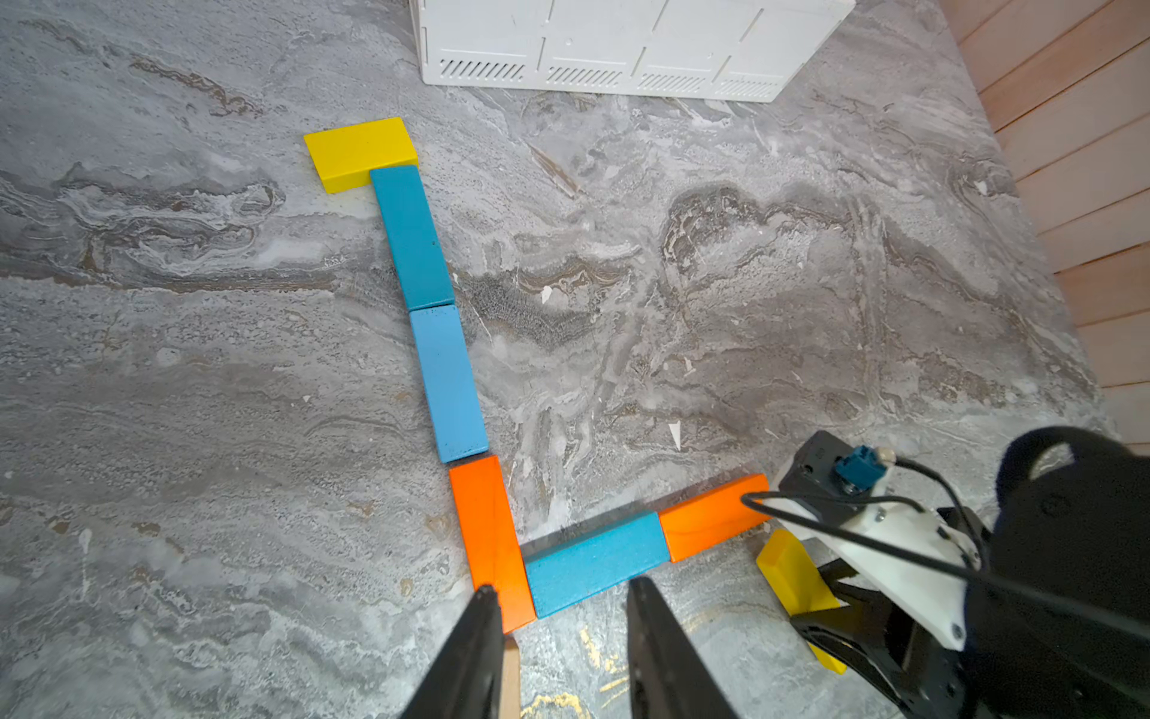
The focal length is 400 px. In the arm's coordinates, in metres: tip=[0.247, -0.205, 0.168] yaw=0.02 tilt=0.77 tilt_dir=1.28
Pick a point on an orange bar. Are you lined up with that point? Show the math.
Orange bar: at (477, 477)
Going straight down, the gripper lands at: (494, 529)
Offset right in the picture ≈ -0.010 m
Offset up in the picture ≈ 0.026 m
Picture right, in the arm's axes = (cos(yaw), sin(yaw)) = (cos(0.02), sin(0.02)) = (1.000, 0.020)
Picture up, in the arm's axes = (-sin(yaw), cos(yaw)) = (-0.020, 1.000)
Move = offset right * picture right + offset up * picture up = -0.010 * (1.000, 0.020) + 0.026 * (-0.020, 1.000) = (-0.011, 0.026) m
New position = tip + move = (0.247, -0.205) + (-0.011, 0.026) = (0.236, -0.179) m
Distance to move = sqrt((-0.011)^2 + 0.026^2) = 0.028 m
Lined up (within 0.02 m)? 0.028 >= 0.02, so no
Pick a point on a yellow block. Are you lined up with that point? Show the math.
Yellow block: at (353, 151)
Going straight down, the gripper lands at: (494, 529)
Offset right in the picture ≈ -0.095 m
Offset up in the picture ≈ 0.210 m
Picture right, in the arm's axes = (cos(yaw), sin(yaw)) = (cos(0.02), sin(0.02)) = (1.000, 0.020)
Picture up, in the arm's axes = (-sin(yaw), cos(yaw)) = (-0.020, 1.000)
Move = offset right * picture right + offset up * picture up = -0.095 * (1.000, 0.020) + 0.210 * (-0.020, 1.000) = (-0.099, 0.208) m
New position = tip + move = (0.247, -0.205) + (-0.099, 0.208) = (0.148, 0.003) m
Distance to move = sqrt((-0.099)^2 + 0.208^2) = 0.230 m
Lined up (within 0.02 m)? 0.230 >= 0.02, so no
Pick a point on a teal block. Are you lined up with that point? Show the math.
Teal block: at (417, 253)
Going straight down, the gripper lands at: (494, 529)
Offset right in the picture ≈ -0.053 m
Offset up in the picture ≈ 0.151 m
Picture right, in the arm's axes = (cos(yaw), sin(yaw)) = (cos(0.02), sin(0.02)) = (1.000, 0.020)
Picture up, in the arm's axes = (-sin(yaw), cos(yaw)) = (-0.020, 1.000)
Move = offset right * picture right + offset up * picture up = -0.053 * (1.000, 0.020) + 0.151 * (-0.020, 1.000) = (-0.056, 0.150) m
New position = tip + move = (0.247, -0.205) + (-0.056, 0.150) = (0.191, -0.055) m
Distance to move = sqrt((-0.056)^2 + 0.150^2) = 0.160 m
Lined up (within 0.02 m)? 0.160 >= 0.02, so no
